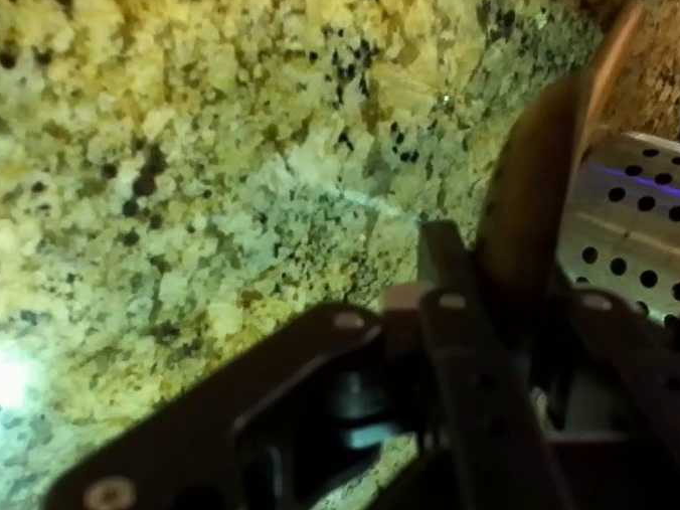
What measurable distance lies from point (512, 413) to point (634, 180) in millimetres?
293

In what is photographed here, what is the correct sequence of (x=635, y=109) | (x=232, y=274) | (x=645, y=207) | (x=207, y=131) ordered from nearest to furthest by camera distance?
(x=207, y=131), (x=232, y=274), (x=645, y=207), (x=635, y=109)

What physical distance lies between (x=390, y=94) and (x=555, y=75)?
0.345 feet

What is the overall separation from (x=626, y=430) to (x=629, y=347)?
0.068ft

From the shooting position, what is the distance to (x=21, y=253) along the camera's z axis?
0.668 feet

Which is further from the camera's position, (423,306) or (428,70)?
(428,70)

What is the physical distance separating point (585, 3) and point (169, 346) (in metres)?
0.24

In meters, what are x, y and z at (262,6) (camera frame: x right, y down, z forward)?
(-0.024, -0.077, 0.224)

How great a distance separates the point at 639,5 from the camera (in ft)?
1.13

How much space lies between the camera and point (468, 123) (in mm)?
307

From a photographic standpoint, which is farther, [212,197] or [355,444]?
[212,197]

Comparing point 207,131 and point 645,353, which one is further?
point 207,131

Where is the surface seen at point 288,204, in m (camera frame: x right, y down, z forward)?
(-0.018, -0.018, 0.259)

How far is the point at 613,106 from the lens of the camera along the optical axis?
37.7cm

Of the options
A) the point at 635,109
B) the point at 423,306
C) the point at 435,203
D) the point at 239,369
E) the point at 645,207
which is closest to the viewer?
the point at 239,369

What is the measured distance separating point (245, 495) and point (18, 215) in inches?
5.70

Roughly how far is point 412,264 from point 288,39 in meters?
0.12

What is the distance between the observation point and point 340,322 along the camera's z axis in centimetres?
12.0

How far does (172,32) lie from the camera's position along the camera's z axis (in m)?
0.21

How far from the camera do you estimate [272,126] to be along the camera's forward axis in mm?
243

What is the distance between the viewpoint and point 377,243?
296 millimetres

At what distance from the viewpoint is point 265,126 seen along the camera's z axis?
241 mm

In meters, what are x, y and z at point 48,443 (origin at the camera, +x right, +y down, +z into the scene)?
(-0.089, 0.057, 0.230)
